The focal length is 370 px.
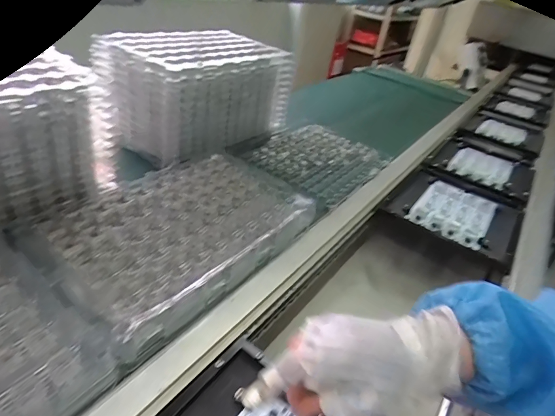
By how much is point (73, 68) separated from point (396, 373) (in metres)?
0.52

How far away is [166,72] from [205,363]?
16.67 inches

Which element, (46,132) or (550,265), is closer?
(46,132)

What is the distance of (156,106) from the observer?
1.912 feet

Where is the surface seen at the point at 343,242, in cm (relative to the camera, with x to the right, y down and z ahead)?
(11.0, 5.8, 60.5)

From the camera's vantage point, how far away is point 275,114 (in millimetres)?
825

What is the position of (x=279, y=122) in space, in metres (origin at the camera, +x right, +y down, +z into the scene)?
(0.004, -0.193, 0.828)

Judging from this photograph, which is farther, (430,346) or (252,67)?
(252,67)

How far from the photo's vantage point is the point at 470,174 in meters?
0.88

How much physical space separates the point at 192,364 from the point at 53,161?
311 millimetres

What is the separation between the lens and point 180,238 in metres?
0.46

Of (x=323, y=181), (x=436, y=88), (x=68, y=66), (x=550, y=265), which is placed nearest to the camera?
(x=68, y=66)

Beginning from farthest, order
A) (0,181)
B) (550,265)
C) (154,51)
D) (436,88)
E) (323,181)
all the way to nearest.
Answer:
1. (550,265)
2. (436,88)
3. (323,181)
4. (154,51)
5. (0,181)

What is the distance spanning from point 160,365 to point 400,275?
0.48m

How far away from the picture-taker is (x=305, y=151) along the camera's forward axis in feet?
2.53

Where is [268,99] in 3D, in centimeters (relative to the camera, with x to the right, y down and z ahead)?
(-1.9, -23.9, 80.2)

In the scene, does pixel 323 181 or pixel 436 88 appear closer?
pixel 323 181

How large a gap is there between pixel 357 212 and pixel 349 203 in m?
0.02

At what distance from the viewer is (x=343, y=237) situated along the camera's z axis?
0.60 meters

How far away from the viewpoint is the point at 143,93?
593 mm

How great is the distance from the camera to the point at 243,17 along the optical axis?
1.15 meters

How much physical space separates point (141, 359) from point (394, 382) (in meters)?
0.24

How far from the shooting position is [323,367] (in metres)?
0.27
